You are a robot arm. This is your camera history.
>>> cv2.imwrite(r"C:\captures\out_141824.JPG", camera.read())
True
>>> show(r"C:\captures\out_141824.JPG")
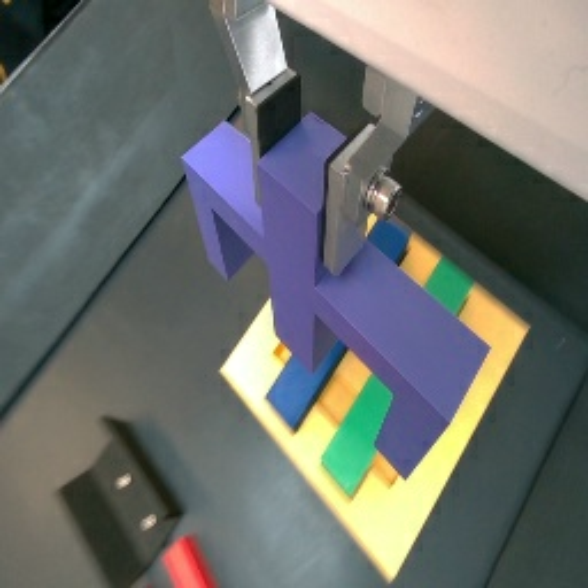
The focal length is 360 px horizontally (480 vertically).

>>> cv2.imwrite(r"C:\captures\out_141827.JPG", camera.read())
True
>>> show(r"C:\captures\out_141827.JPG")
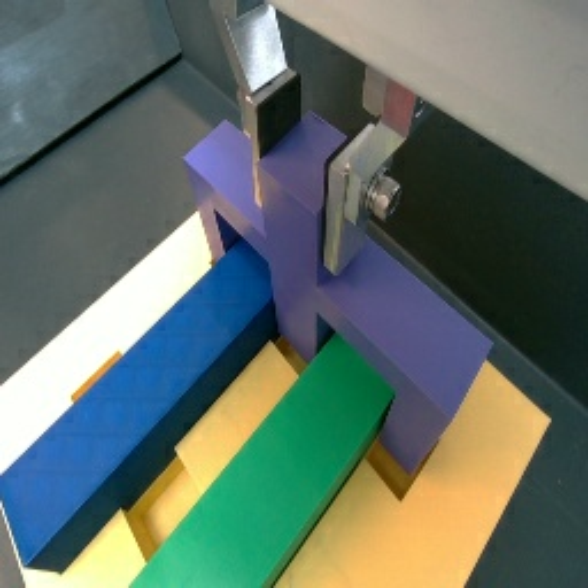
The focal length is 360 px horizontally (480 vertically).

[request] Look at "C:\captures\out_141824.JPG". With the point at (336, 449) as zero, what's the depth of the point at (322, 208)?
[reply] Estimated -8 inches.
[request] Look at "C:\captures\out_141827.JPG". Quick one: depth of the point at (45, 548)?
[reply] Somewhere near 6 inches.
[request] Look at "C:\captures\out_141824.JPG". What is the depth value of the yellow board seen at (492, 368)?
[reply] Looks like 14 inches.
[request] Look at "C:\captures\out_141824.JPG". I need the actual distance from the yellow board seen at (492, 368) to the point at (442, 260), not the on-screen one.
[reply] About 4 inches.
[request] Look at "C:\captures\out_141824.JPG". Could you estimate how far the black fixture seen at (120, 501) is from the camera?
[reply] Approximately 17 inches.
